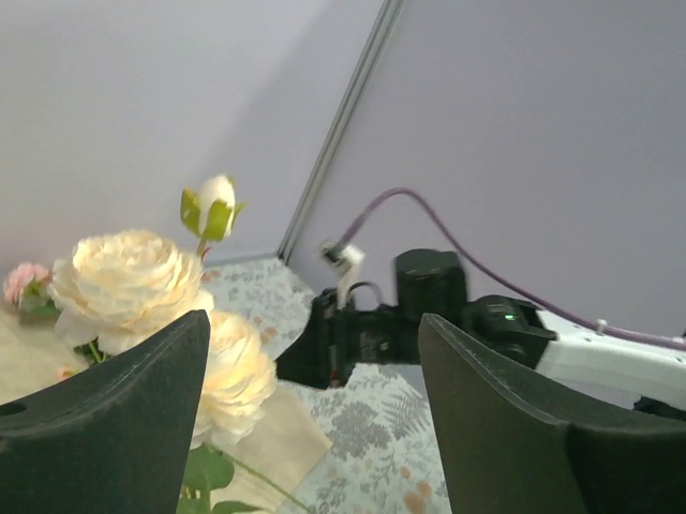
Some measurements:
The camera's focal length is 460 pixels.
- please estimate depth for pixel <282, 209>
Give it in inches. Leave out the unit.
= 45.6
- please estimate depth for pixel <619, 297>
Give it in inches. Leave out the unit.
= 31.3
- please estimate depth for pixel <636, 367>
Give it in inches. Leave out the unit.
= 18.1
